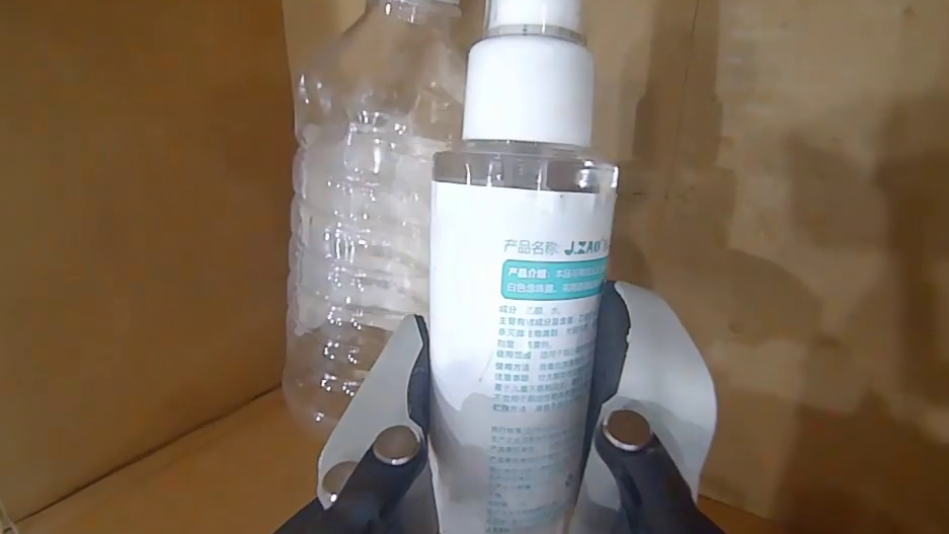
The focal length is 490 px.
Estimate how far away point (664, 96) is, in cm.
14.7
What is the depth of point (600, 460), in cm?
8.4
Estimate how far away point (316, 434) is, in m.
0.217
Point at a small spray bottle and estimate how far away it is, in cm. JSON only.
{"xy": [523, 206], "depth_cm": 9.2}
